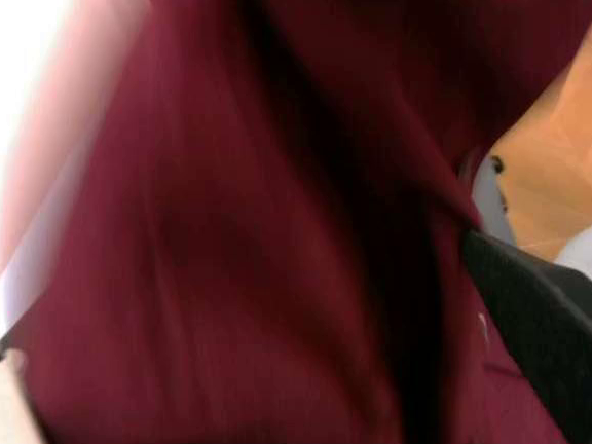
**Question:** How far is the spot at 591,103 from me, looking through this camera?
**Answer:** 122.4 cm

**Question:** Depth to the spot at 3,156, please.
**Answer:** 50.6 cm

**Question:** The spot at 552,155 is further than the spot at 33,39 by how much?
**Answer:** 59.8 cm

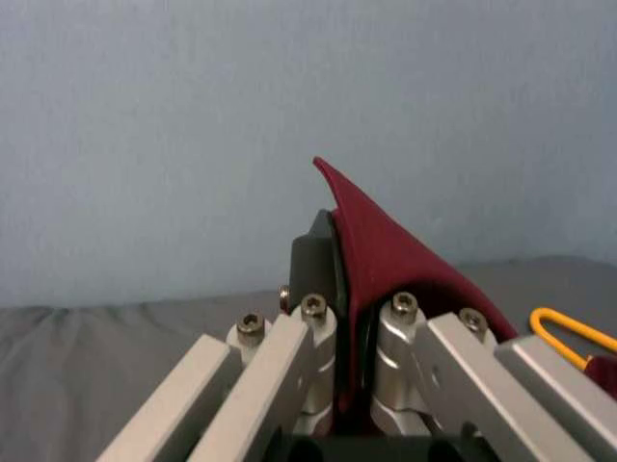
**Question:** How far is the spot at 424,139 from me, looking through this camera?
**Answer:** 47.8 cm

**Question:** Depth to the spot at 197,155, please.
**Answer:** 45.5 cm

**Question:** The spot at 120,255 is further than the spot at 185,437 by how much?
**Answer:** 44.4 cm

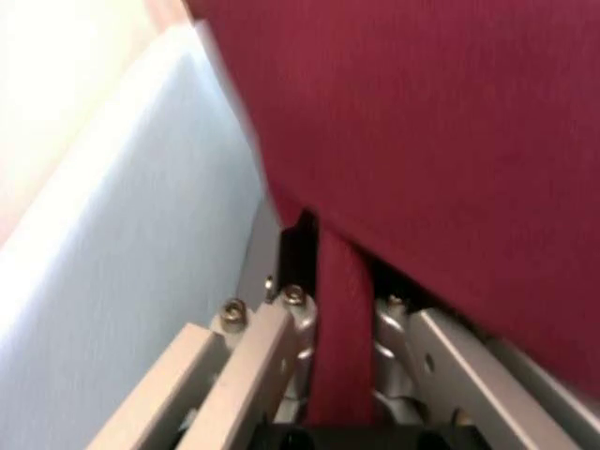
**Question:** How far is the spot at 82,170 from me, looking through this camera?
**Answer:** 48.5 cm

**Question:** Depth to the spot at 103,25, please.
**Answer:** 62.1 cm

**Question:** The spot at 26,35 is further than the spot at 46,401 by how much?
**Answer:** 10.9 cm

